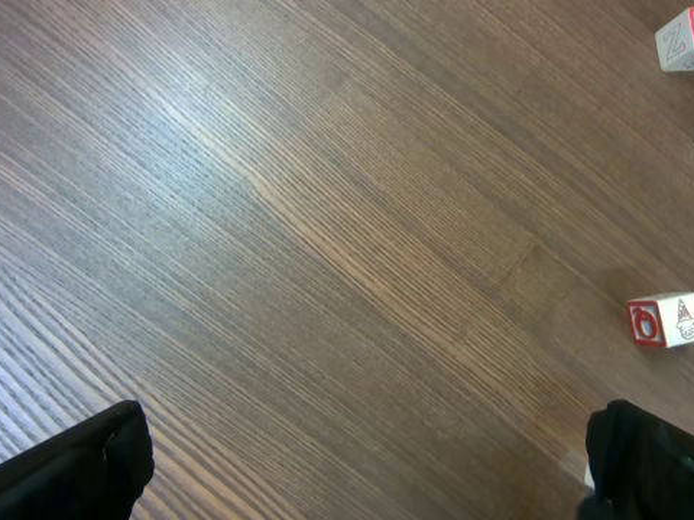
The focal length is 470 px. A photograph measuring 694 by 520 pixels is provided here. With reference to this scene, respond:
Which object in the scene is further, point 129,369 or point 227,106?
point 227,106

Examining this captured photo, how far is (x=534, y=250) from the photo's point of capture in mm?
301

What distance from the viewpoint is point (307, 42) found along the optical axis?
302mm

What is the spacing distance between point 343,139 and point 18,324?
0.213m

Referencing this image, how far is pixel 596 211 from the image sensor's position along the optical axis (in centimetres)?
30.7

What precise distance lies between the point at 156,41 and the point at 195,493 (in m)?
0.268

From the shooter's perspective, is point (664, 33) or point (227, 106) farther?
point (664, 33)

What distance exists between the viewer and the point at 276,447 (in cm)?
27.4

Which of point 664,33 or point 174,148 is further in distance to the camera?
point 664,33

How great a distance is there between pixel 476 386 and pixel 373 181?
14.4cm

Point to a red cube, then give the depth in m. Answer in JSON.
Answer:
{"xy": [667, 319], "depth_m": 0.272}

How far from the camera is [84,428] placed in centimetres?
8.1

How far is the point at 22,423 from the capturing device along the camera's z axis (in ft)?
0.867

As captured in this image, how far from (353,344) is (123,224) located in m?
0.151

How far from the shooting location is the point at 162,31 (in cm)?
29.5

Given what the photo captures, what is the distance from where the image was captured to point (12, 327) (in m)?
0.269

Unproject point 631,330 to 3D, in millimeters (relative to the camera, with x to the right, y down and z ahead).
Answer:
(191, 47, 300)

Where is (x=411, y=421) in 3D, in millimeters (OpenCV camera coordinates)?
(40, 98, 282)
